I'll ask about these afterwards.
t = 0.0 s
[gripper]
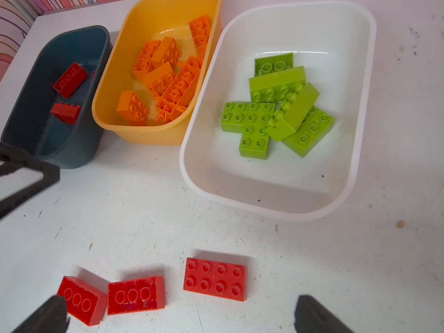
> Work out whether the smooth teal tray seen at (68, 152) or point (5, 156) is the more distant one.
The smooth teal tray seen at (68, 152)
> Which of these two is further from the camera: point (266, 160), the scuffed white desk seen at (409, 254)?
Point (266, 160)
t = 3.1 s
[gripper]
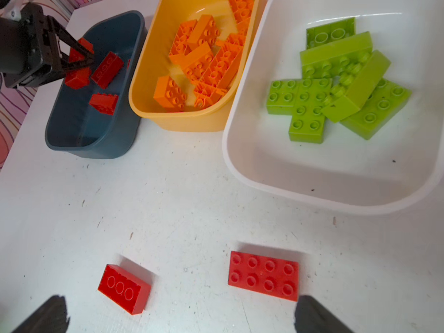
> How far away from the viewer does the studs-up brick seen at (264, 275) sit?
245 millimetres
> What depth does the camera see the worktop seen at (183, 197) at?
321 millimetres
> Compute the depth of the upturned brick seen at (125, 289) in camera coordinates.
279 millimetres
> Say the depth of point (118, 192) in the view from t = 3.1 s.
360 millimetres
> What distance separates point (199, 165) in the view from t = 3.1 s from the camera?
330 millimetres
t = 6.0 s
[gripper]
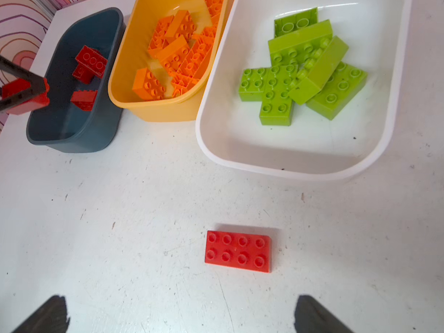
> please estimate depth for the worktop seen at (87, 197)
358 millimetres
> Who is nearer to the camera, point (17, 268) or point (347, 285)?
Point (347, 285)
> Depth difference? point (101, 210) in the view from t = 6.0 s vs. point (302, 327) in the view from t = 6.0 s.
246 millimetres
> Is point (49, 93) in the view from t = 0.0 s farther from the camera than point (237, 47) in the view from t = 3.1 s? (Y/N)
Y
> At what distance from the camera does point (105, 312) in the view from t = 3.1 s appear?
301 millimetres
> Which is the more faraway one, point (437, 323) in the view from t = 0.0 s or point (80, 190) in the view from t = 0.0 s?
Point (80, 190) in the view from t = 0.0 s
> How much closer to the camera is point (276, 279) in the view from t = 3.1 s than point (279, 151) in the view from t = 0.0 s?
75 millimetres
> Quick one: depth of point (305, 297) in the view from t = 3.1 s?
96 millimetres
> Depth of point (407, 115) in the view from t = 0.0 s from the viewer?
307 millimetres
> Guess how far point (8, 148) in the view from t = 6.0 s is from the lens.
488 millimetres
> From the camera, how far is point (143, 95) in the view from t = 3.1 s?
352 millimetres
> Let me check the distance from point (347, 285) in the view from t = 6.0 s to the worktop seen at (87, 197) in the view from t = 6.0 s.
346 millimetres
